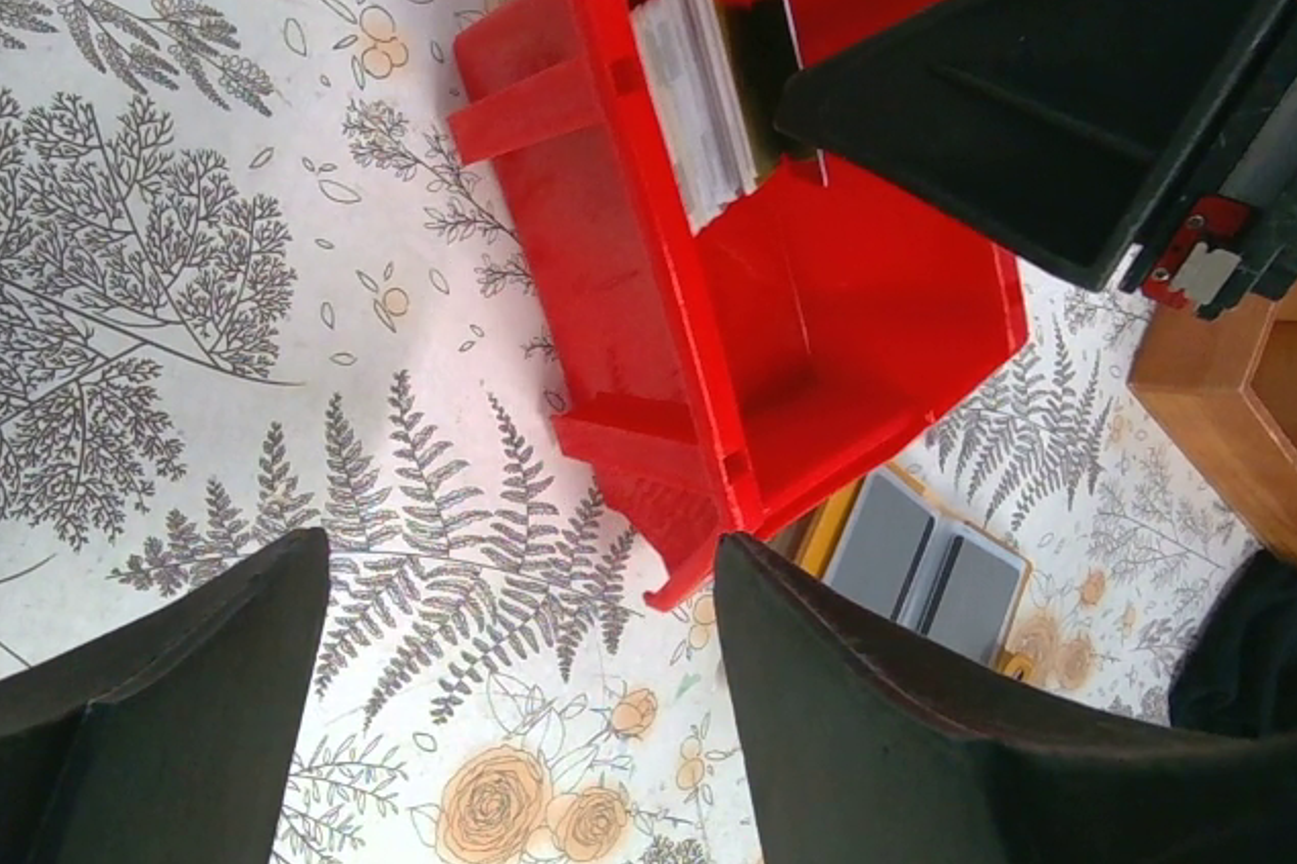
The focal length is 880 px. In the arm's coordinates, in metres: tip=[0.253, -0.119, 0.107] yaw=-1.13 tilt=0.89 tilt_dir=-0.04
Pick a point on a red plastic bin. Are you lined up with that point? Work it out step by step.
Red plastic bin: pixel (775, 340)
Spot straight below the gripper: (339, 468)
Gap right in the image ≈ 0.147 m
Gap up in the image ≈ 0.035 m
Image right, in the arm's axes = (cos(yaw), sin(yaw)) = (cos(-1.13), sin(-1.13)) = (0.427, -0.904)
Image up, in the arm's axes = (-sin(yaw), cos(yaw)) = (0.904, 0.427)
Move = gap right * image right + gap up * image up = 0.147 * (0.427, -0.904) + 0.035 * (0.904, 0.427) = (0.094, -0.118) m
Target = tip + move = (0.253, -0.119) + (0.094, -0.118) = (0.347, -0.237) m
Length of the move = sqrt(0.094^2 + (-0.118)^2) = 0.151 m
Lined up (within 0.02 m)? 0.151 >= 0.02, so no
